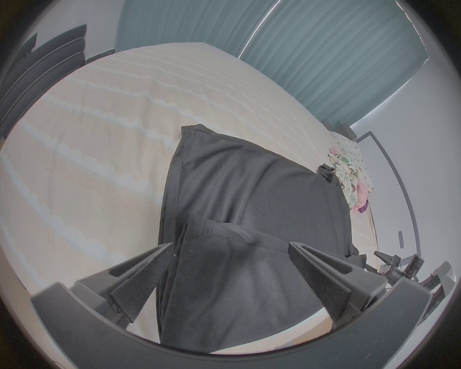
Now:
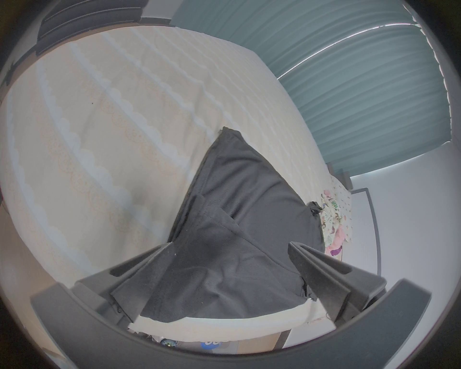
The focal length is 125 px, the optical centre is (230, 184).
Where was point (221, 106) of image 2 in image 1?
[175, 106]
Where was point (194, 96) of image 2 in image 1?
[140, 110]
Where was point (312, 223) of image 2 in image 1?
[329, 188]
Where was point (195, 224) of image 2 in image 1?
[179, 252]
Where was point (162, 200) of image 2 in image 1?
[135, 238]
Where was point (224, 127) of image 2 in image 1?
[182, 127]
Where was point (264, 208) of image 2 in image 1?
[266, 197]
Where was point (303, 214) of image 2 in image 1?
[316, 183]
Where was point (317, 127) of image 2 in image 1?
[297, 89]
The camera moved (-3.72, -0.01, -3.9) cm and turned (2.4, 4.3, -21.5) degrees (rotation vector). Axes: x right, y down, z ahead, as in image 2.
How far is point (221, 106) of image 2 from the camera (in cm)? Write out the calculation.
In image 1: (175, 106)
Lens distortion: too large to triangulate
Depth by eye ≈ 23.2 cm
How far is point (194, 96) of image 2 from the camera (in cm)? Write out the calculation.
In image 1: (140, 110)
Lens distortion: too large to triangulate
Depth by eye ≈ 19.1 cm
